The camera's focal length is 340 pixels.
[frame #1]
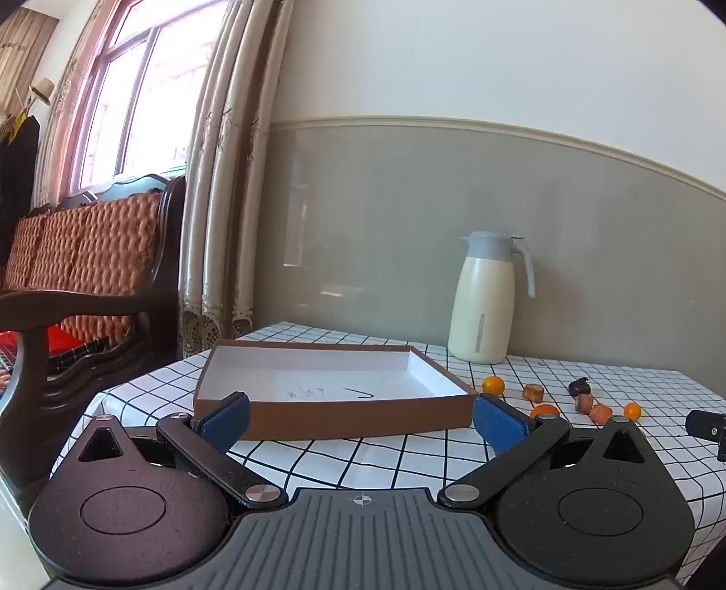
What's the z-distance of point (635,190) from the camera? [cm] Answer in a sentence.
The picture puts point (635,190) at a depth of 65.0 centimeters.

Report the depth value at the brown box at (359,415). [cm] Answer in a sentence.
Relative to the camera, the brown box at (359,415) sits at a depth of 35.9 centimeters.

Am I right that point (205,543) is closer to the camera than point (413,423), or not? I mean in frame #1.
yes

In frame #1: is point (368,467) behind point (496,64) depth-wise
no

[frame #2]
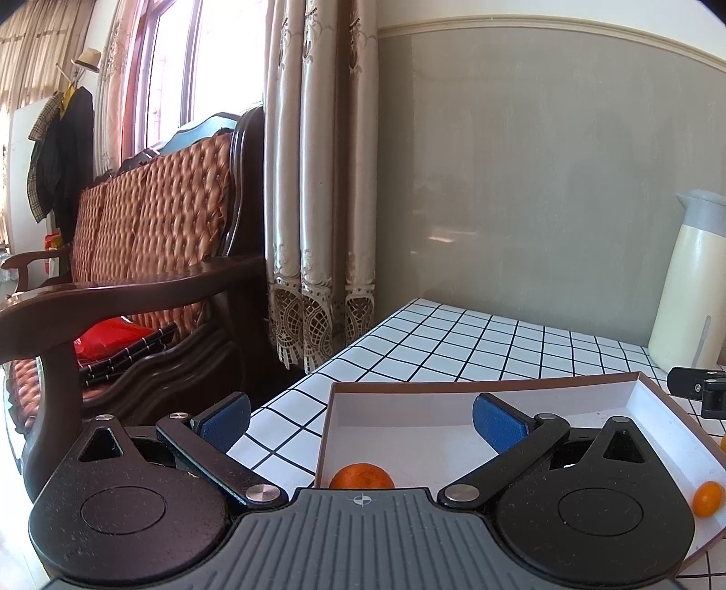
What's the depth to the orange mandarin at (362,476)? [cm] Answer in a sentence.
The estimated depth of the orange mandarin at (362,476) from the camera is 19.0 centimeters.

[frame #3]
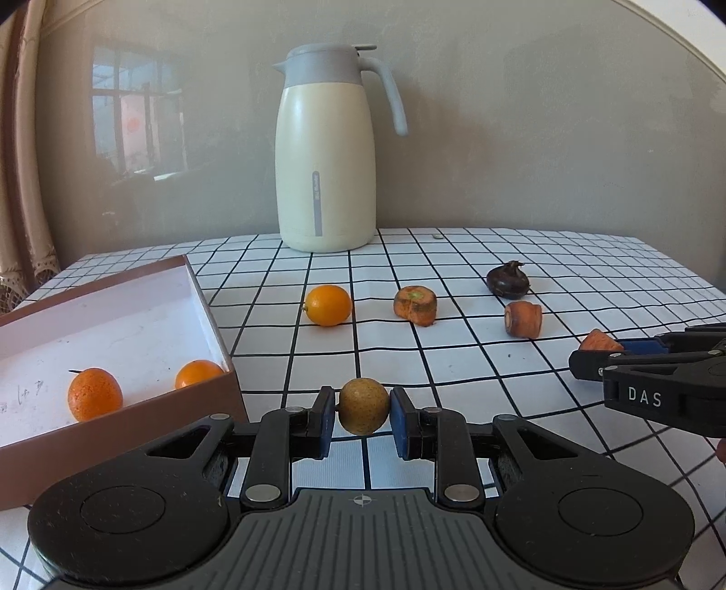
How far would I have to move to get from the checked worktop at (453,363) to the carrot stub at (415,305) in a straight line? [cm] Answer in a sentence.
The checked worktop at (453,363) and the carrot stub at (415,305) are 5.8 centimeters apart.

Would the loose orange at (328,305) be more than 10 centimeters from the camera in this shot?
yes

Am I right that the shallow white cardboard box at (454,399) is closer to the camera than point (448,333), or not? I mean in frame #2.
yes

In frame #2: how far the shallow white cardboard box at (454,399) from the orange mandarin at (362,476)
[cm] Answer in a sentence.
The shallow white cardboard box at (454,399) and the orange mandarin at (362,476) sit about 12.4 centimeters from each other.

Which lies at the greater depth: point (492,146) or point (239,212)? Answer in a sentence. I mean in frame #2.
Ranking point (492,146) and point (239,212) by depth, the farther comes out as point (239,212).

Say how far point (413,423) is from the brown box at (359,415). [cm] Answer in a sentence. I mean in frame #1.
The 3D distance between point (413,423) and the brown box at (359,415) comes to 6.9 centimeters.

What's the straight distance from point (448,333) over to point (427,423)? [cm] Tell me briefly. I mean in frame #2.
Straight-line distance, point (448,333) to point (427,423): 22.6 centimeters.

